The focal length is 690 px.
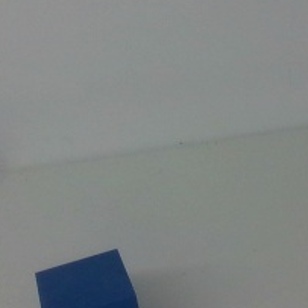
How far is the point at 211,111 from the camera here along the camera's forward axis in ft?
2.08

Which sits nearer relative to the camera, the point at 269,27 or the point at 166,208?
the point at 166,208

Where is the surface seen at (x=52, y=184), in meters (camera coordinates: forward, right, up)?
(0.628, -0.093, -0.028)

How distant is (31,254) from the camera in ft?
1.72

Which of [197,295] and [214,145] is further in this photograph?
[214,145]

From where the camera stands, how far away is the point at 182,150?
2.100 ft

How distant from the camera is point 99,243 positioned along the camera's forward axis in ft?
1.70

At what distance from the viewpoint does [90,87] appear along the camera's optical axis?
62.8 cm

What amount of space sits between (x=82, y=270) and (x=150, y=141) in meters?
0.27

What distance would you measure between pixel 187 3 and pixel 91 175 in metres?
0.18

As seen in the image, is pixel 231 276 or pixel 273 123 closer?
pixel 231 276

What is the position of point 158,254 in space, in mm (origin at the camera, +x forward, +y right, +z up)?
(490, 3, -72)

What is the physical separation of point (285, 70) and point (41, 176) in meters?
0.25

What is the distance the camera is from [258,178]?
0.56 m

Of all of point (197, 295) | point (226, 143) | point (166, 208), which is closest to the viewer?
point (197, 295)

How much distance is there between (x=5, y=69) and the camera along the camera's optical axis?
0.62 m

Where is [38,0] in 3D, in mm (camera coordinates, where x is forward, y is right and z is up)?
(594, -99, 132)

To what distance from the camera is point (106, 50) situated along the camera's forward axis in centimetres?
61.2

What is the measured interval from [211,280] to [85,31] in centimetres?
26.4

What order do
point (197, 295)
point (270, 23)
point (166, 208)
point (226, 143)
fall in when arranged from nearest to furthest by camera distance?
point (197, 295) → point (166, 208) → point (270, 23) → point (226, 143)

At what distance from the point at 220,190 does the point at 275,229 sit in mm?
79

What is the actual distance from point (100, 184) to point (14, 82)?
12.3 centimetres

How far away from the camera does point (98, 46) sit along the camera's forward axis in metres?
0.61
